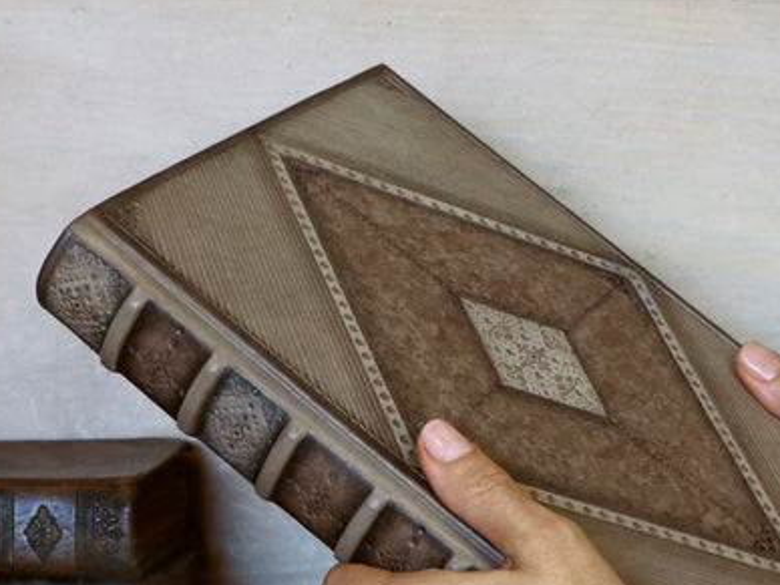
[request] Depth of the book cover seen at x=461, y=332 from the viewer?
[reply] 59.5 centimeters
